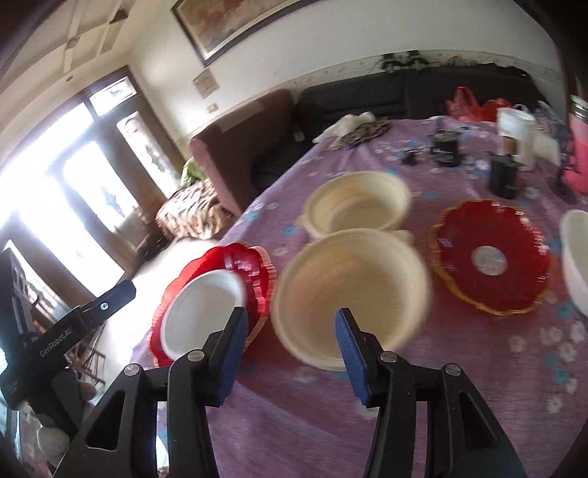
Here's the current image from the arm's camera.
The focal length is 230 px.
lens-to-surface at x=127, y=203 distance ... 2.41 metres
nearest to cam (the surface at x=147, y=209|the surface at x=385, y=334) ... the surface at x=385, y=334
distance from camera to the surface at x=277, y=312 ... 0.22 metres
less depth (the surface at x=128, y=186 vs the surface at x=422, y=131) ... the surface at x=422, y=131
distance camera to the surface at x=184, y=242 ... 2.39 metres
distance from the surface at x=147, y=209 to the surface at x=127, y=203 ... 0.32 metres
